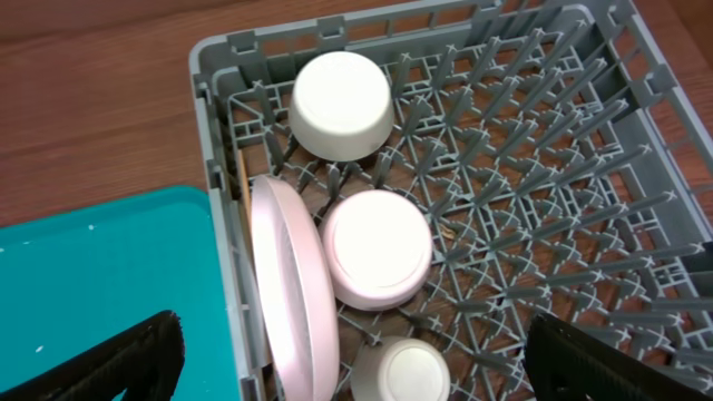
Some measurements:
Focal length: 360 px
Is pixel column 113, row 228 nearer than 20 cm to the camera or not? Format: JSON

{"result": false}

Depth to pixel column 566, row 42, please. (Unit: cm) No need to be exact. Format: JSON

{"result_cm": 42}

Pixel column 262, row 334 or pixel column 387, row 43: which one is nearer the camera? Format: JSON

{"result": "pixel column 262, row 334"}

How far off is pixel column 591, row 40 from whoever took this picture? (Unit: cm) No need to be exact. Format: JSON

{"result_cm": 45}

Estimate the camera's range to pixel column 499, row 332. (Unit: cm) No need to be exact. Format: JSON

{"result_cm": 36}

